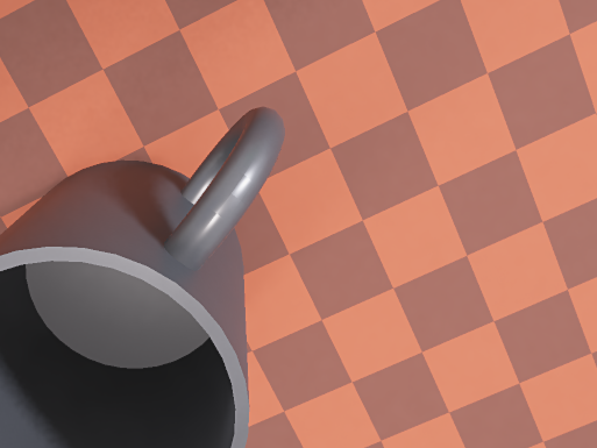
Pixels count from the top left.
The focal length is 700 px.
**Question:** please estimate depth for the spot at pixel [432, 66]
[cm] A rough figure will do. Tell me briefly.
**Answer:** The spot at pixel [432, 66] is at a depth of 22cm.

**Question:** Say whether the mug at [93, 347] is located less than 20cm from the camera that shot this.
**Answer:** no

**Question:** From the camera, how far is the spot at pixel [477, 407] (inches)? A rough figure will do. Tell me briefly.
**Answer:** The spot at pixel [477, 407] sits 10in from the camera.

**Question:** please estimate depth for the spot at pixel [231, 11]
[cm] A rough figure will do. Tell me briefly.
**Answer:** The estimated depth of the spot at pixel [231, 11] from the camera is 21cm.

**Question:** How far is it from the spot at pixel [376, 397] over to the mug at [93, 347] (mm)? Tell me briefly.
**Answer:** As the crow flies, the spot at pixel [376, 397] to the mug at [93, 347] is 103mm.

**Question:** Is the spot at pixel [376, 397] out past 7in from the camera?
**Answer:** yes

